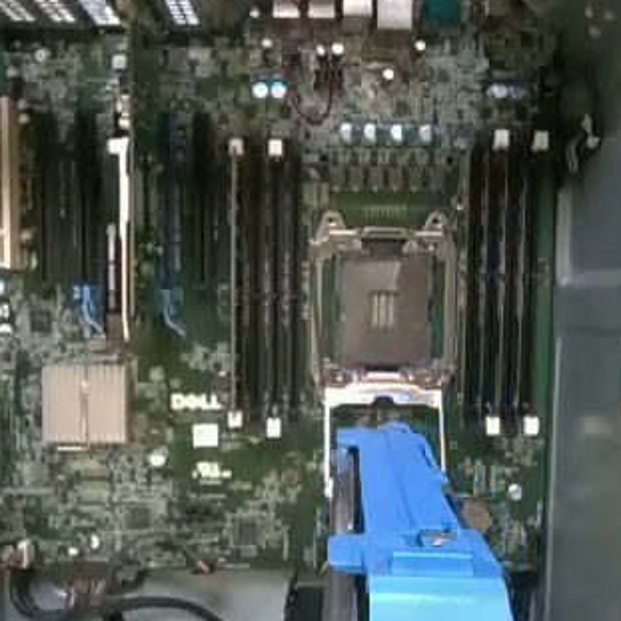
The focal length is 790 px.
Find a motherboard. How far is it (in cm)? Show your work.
Position in the image: (252, 240)
Edges: (249, 28), (249, 566)
Size in the image = 566 - 28 = 538 px
Real size ≈ 29.0 cm
Distance = focal length · real size / size in the image = 790 · 29.0 / 538 = 42.6 cm
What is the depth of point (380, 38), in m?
0.41
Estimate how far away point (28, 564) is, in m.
0.44
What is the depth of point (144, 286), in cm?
40.1
